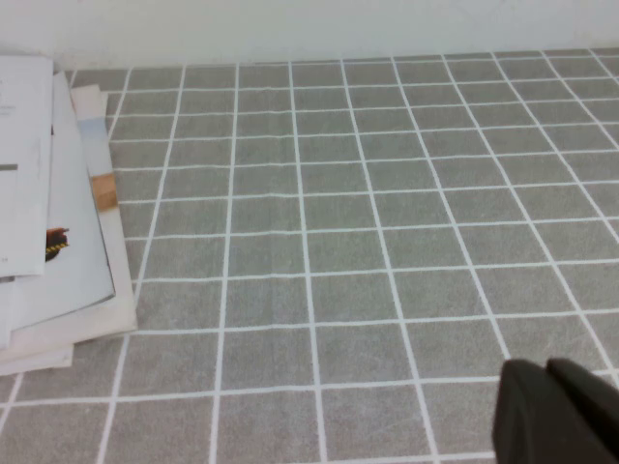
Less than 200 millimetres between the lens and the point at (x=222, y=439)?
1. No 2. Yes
1.
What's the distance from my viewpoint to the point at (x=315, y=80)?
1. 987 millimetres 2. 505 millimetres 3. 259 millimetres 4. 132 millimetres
2.
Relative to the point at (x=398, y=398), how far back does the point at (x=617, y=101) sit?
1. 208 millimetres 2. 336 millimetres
1.
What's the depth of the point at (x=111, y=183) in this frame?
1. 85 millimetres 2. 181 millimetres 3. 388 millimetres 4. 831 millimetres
3.
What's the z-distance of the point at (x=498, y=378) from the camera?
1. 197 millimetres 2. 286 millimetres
2.
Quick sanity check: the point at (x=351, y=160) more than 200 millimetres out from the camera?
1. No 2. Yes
2.
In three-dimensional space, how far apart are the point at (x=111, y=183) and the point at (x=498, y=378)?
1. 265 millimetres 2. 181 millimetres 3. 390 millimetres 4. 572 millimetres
1.
